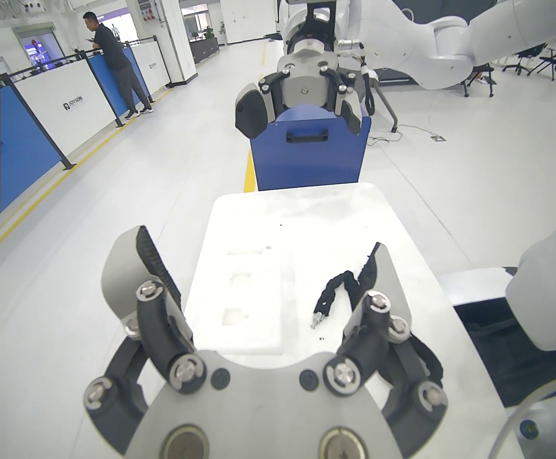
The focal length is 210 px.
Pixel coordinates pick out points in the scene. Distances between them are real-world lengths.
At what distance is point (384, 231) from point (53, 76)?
4.160 m

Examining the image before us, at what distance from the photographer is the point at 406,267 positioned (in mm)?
504

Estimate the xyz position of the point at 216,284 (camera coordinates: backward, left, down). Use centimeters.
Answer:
(-50.0, 11.8, 12.2)

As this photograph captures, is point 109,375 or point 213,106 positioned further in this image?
point 213,106

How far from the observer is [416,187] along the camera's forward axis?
1637 millimetres

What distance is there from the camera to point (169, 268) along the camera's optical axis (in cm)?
133.1

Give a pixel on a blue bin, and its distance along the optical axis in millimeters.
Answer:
(310, 157), 753 millimeters

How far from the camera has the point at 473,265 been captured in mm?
1126

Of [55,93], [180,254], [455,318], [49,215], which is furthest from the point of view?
[55,93]

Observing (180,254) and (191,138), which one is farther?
(191,138)

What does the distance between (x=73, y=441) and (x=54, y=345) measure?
0.545 metres

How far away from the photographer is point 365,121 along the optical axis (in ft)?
2.121

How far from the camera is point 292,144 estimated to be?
0.730m

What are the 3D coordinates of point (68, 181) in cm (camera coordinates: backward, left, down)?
(-239.7, 240.6, -63.8)

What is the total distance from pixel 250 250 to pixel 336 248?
0.237 meters

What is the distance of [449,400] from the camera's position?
1.038ft

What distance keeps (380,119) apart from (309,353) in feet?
10.132

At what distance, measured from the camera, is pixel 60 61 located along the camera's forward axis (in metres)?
2.654

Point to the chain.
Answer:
[331, 289]
